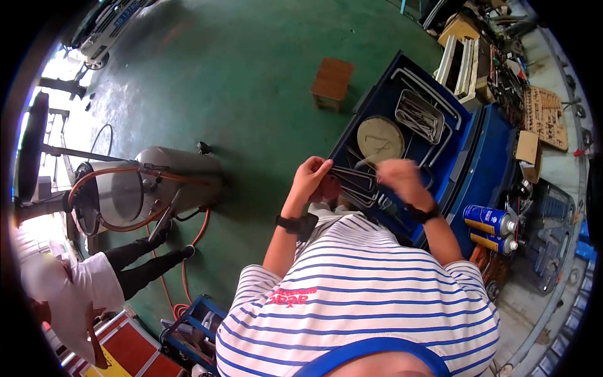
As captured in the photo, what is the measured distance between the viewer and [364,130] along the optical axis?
58.9 cm

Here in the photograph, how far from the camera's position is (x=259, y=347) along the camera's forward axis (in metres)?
0.155

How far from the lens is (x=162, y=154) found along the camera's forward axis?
72.8 centimetres

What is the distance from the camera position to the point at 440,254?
0.339 metres

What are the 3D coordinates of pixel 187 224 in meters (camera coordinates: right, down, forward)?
(-1.016, 0.185, 1.393)

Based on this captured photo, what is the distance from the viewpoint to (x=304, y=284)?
0.219m

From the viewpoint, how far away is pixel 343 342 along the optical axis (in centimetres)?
14.4

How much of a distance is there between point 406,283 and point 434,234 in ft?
0.663

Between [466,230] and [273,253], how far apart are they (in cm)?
56.2

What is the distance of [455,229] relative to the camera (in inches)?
17.35

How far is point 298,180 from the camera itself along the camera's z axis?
17.16 inches

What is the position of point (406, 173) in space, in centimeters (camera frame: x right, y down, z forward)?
(16.9, -4.9, 29.9)

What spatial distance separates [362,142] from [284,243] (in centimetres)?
40.4

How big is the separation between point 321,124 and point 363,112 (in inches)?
30.55

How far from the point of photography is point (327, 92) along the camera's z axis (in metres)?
0.982

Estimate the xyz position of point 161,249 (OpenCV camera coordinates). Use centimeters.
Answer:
(-135.9, 43.5, 137.9)
